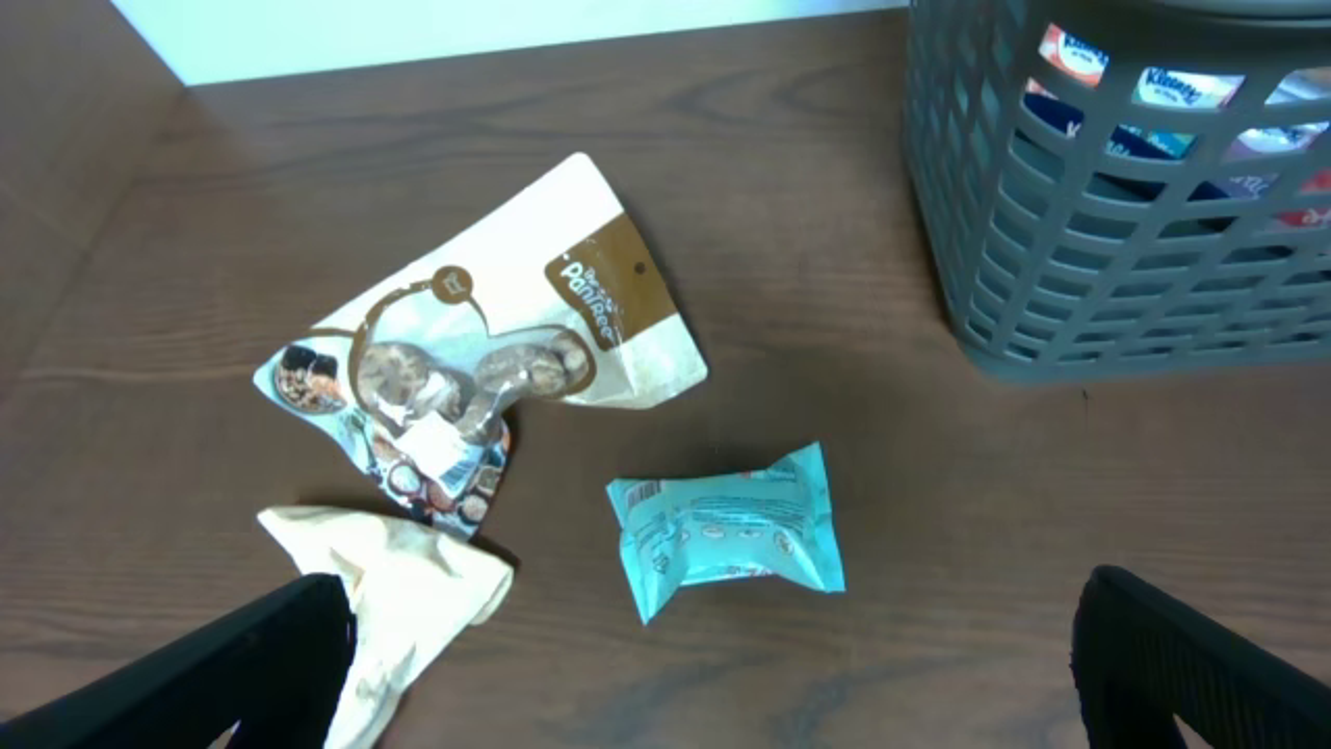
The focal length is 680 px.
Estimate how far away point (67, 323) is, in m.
0.551
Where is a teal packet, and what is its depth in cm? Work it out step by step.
Position in the image: (733, 527)
Endpoints: (623, 553), (829, 517)
Size in pixels = sqrt((829 - 623)^2 + (553 - 517)^2) = 209 px
Actual size ≈ 11.1 cm
Distance from the camera = focal length * actual size / size in pixels = 680 * 11.1 / 209 = 36.1 cm
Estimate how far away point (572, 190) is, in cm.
40.4
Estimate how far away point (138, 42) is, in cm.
64.5
